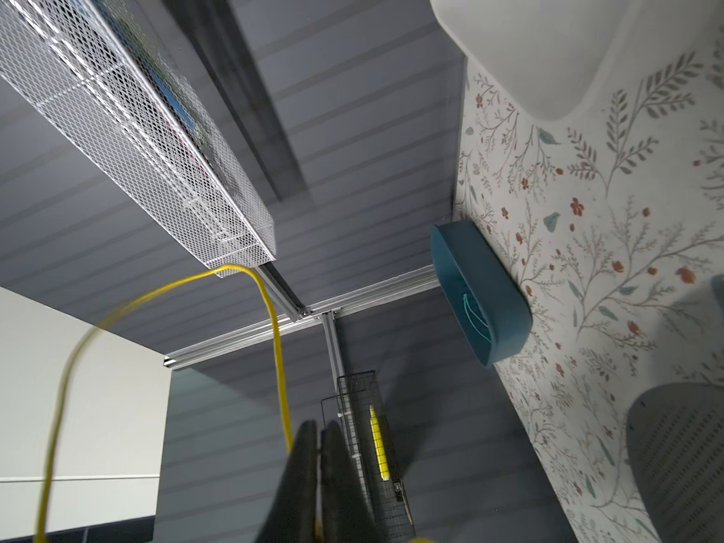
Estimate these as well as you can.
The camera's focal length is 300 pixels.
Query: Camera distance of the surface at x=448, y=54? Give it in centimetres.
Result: Roughly 45.9 centimetres from the viewpoint.
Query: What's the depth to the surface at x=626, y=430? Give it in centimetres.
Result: The depth is 24.3 centimetres.
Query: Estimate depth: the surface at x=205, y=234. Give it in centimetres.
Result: Depth: 41.2 centimetres.
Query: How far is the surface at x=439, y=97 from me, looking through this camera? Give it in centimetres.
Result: Roughly 51.0 centimetres from the viewpoint.
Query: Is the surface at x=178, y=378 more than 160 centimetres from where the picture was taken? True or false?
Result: false
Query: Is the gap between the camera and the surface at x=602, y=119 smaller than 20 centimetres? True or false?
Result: false
